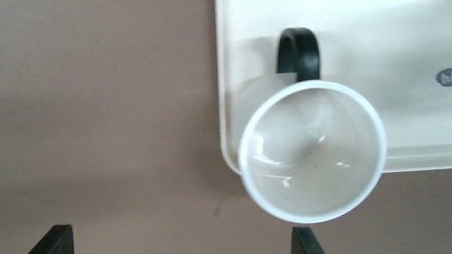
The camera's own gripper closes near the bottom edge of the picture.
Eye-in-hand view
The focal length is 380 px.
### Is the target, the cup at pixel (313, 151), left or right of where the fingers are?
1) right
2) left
1)

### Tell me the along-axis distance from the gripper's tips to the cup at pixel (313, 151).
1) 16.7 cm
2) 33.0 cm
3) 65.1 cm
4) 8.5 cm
1)

